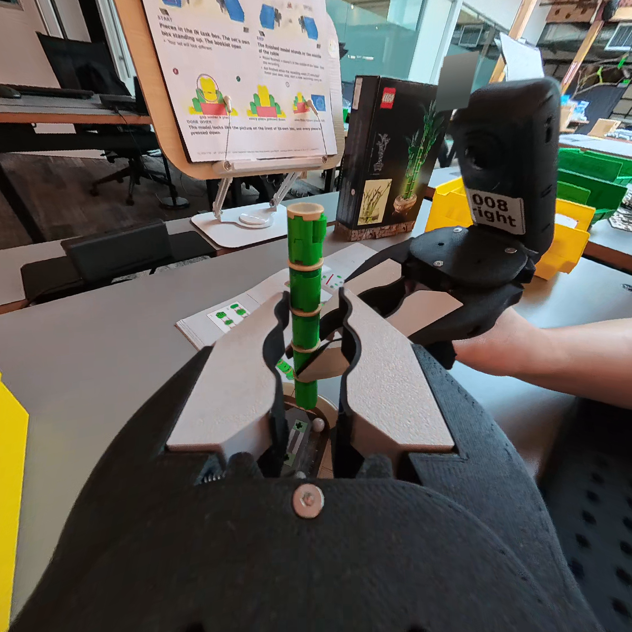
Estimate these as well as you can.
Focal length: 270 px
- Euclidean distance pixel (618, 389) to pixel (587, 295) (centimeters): 36.5
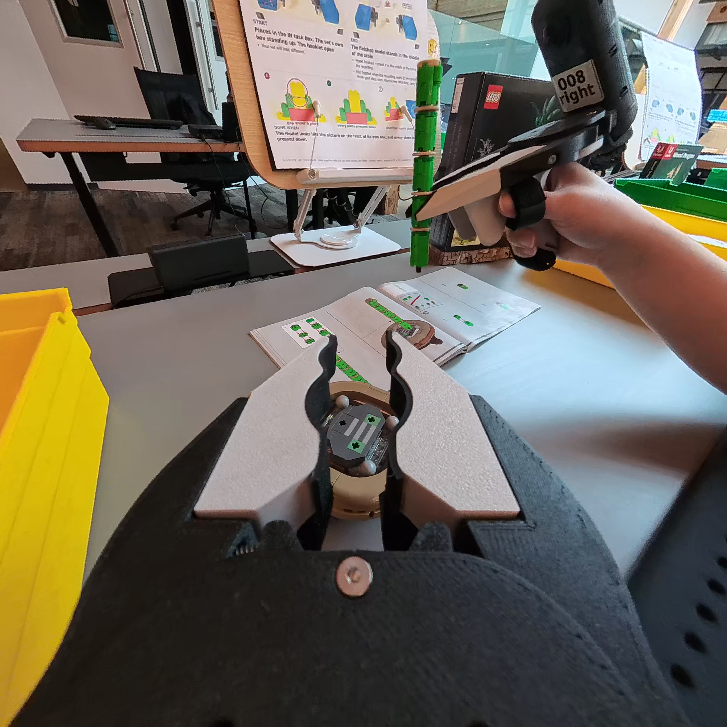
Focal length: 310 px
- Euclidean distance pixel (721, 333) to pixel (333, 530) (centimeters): 34.2
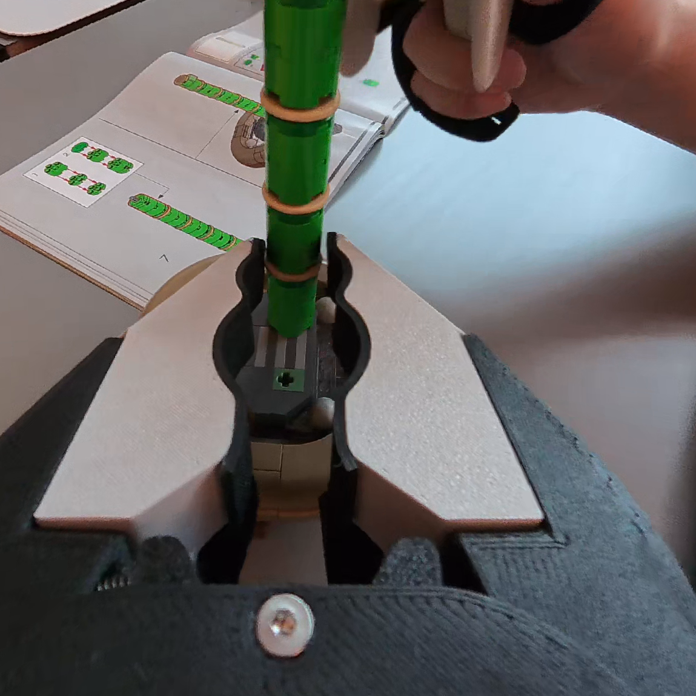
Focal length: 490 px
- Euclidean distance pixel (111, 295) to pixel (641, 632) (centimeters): 23.3
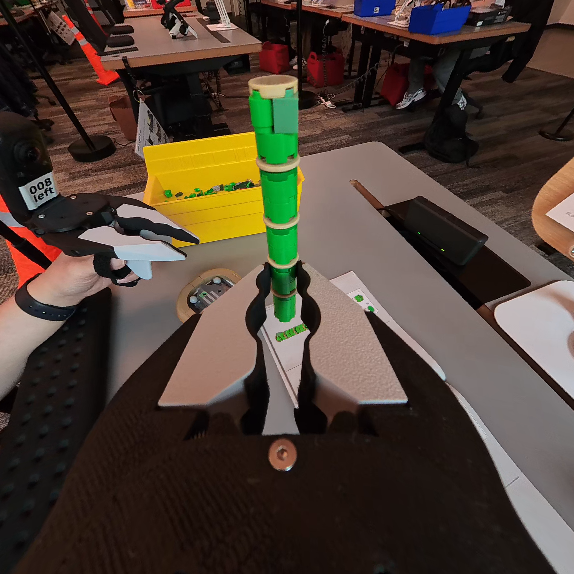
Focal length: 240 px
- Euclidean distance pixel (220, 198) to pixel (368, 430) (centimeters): 38.5
